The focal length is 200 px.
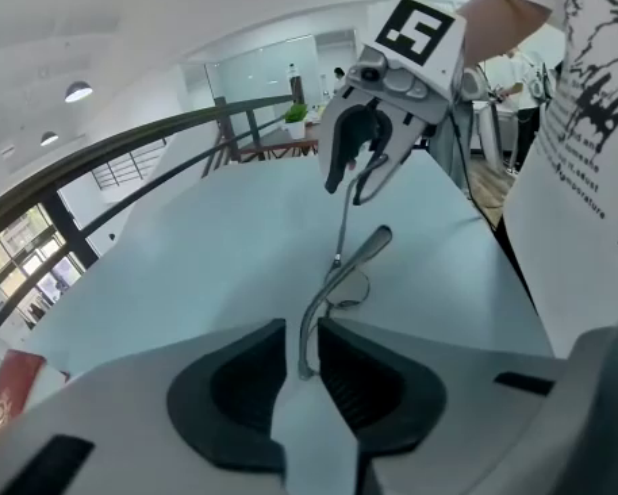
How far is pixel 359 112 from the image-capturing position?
17.5 centimetres

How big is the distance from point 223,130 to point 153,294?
3.858 metres

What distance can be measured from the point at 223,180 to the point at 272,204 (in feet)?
1.048

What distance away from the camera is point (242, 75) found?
3.651 meters

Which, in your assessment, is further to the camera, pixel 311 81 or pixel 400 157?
pixel 311 81

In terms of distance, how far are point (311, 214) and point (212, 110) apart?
1098 mm

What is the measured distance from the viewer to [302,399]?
15.8 centimetres

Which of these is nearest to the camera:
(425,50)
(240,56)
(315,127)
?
(425,50)

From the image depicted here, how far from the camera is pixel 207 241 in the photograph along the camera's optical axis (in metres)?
0.367

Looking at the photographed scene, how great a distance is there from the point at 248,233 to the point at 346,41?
5.339 metres

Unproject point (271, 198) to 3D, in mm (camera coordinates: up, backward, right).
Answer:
(116, -464, -89)

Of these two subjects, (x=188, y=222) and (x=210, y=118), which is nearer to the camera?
(x=188, y=222)

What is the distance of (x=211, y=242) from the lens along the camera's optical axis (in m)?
0.361

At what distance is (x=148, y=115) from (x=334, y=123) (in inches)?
197.39

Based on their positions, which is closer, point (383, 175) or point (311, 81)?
point (383, 175)

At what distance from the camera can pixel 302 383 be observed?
17.0 cm

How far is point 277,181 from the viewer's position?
0.541 meters

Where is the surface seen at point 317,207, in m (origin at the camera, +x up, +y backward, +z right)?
(0.079, -0.398, 0.016)

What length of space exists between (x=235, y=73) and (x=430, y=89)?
5.565m

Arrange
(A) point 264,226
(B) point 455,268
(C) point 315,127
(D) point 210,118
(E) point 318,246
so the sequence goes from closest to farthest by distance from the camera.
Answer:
1. (B) point 455,268
2. (E) point 318,246
3. (A) point 264,226
4. (D) point 210,118
5. (C) point 315,127

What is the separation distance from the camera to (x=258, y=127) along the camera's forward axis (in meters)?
1.521

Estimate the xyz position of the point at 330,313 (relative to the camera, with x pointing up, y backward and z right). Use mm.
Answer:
(-72, -221, 24)

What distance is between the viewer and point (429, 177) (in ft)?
1.389
